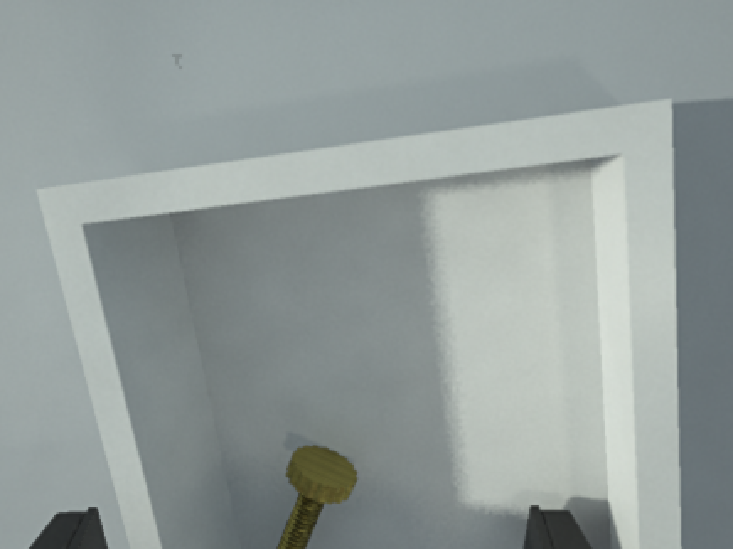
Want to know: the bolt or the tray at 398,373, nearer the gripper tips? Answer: bolt
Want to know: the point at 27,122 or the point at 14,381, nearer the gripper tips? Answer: point at 14,381
